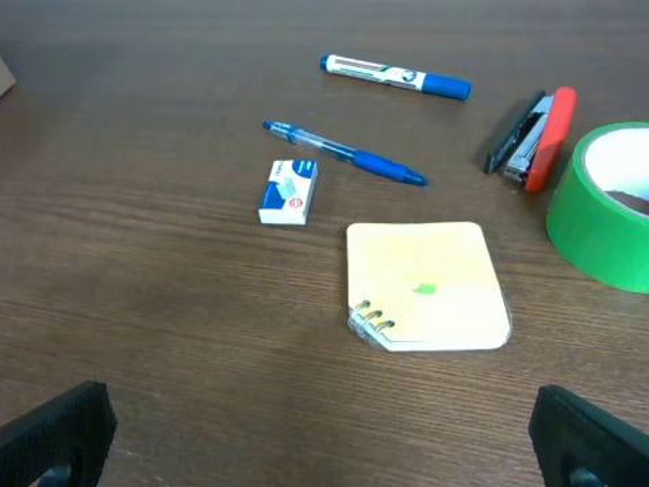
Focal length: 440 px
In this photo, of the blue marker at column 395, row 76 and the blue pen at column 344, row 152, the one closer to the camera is the blue pen.
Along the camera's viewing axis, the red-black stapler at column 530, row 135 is 30.7 centimeters out.
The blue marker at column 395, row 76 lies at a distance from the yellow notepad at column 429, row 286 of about 22.4 centimeters.
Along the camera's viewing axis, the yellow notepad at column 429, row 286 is 24.0 centimeters out.
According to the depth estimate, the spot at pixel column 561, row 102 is 32.1 centimeters from the camera.
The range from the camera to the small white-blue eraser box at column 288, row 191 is 29.4 centimeters.
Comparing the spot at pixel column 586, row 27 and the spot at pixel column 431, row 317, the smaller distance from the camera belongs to the spot at pixel column 431, row 317.
